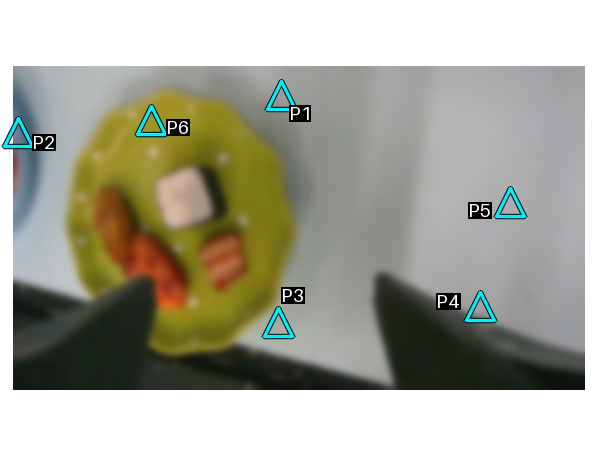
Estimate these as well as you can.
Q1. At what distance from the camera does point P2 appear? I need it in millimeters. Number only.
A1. 306

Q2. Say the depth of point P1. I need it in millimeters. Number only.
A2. 272

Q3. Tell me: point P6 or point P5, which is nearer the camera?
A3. point P5

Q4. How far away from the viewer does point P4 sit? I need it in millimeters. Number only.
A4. 251

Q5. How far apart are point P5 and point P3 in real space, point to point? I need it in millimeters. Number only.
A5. 172

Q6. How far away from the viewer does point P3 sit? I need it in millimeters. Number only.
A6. 287

